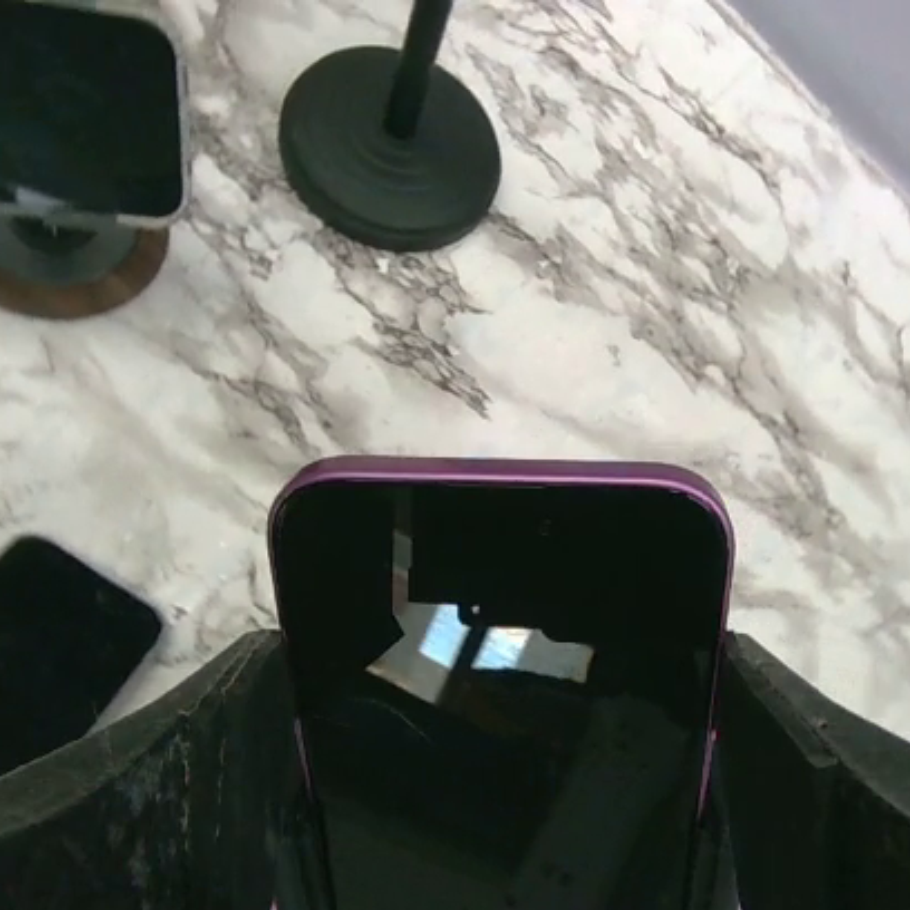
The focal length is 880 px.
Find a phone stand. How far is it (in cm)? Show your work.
Position in the image: (386, 139)
Opposite edges: (356, 48), (422, 250)
Size in pixels = √((422 − 356)² + (250 − 48)²) = 213 px
Real size ≈ 11.0 cm
Distance from the camera = focal length × real size / size in pixels = 880 × 11.0 / 213 = 45.4 cm
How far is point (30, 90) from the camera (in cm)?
29.9
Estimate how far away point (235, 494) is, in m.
0.384
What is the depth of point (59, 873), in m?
0.073
